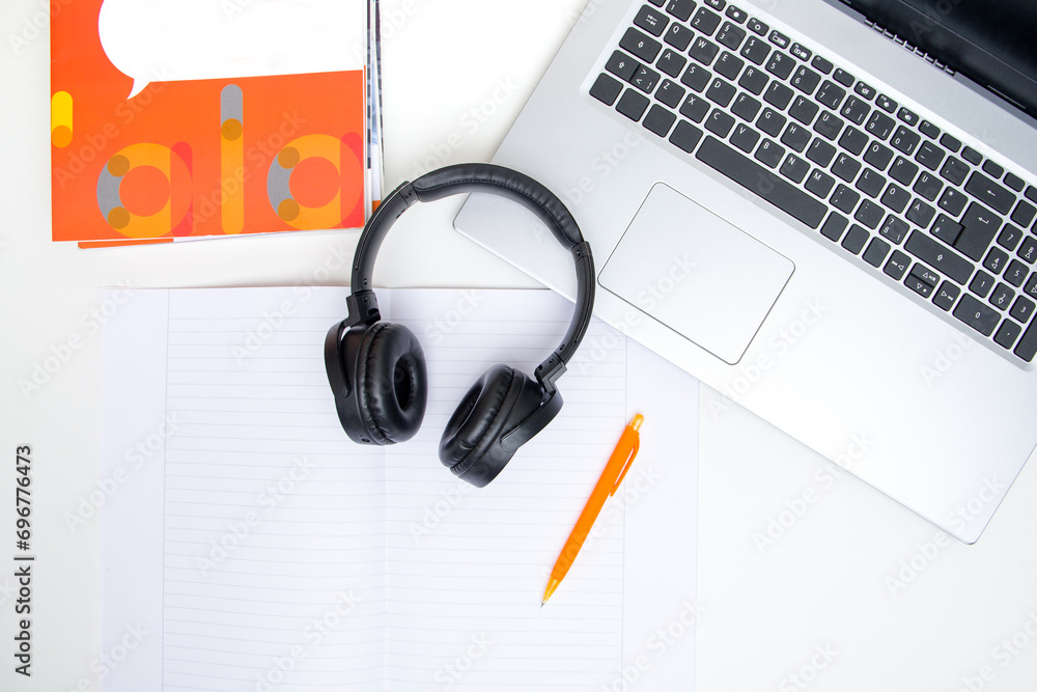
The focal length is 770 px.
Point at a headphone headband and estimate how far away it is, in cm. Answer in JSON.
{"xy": [494, 187], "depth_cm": 48.7}
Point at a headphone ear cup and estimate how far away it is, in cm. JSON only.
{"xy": [487, 423], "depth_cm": 46.4}
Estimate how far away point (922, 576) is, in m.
0.523
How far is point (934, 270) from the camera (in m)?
0.493
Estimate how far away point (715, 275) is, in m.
0.506
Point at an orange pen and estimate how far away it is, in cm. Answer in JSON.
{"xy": [596, 502], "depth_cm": 51.9}
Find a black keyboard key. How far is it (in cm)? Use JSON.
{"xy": [757, 180], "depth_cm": 50.2}
